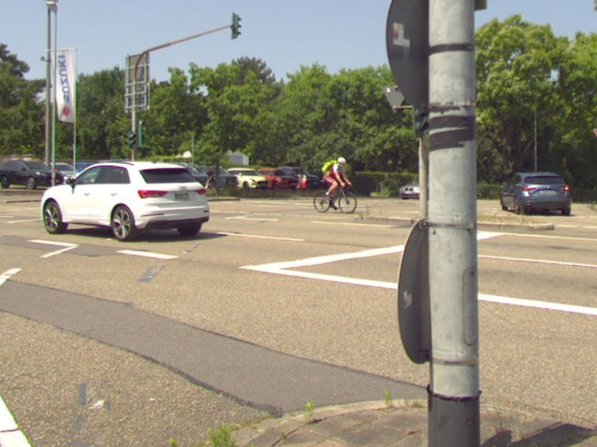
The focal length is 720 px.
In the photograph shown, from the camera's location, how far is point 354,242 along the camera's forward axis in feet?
46.0

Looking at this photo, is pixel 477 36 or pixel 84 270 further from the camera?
pixel 84 270

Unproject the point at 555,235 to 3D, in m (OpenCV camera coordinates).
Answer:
(5.52, 0.24, 15.19)

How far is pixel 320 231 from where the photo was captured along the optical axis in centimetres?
1630

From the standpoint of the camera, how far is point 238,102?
135ft

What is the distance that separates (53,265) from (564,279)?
24.0ft

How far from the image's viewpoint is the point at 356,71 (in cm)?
5108

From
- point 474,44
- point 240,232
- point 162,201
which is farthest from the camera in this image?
point 240,232

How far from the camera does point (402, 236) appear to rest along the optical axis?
15114 millimetres

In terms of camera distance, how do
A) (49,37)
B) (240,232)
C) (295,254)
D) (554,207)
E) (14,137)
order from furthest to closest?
(14,137), (49,37), (554,207), (240,232), (295,254)

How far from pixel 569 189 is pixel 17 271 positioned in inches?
699

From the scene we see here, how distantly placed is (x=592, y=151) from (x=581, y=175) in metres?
2.70

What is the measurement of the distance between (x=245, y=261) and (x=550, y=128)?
59.6 meters

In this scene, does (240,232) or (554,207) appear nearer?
(240,232)

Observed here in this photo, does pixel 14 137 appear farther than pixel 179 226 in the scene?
Yes

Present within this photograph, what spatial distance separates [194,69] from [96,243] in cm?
2909

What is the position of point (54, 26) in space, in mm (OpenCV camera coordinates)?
(-12921, -10205, 37796)

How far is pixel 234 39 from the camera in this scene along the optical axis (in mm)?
26288

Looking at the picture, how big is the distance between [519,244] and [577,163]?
6137 cm

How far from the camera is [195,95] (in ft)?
138

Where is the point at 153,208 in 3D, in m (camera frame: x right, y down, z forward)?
(-2.70, -0.29, 13.61)

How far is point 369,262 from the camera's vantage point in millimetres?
11149

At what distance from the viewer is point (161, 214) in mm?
13549
